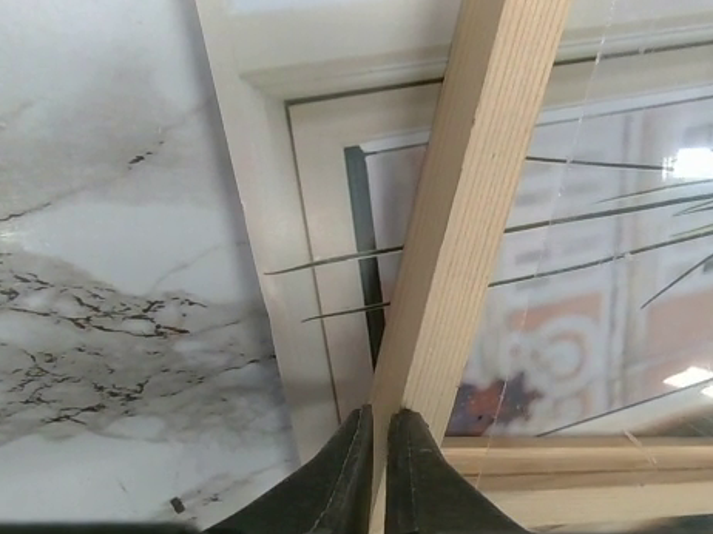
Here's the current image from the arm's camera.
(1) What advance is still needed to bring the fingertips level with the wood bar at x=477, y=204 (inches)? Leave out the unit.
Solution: 1.1
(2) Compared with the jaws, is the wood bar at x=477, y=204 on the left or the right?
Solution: right
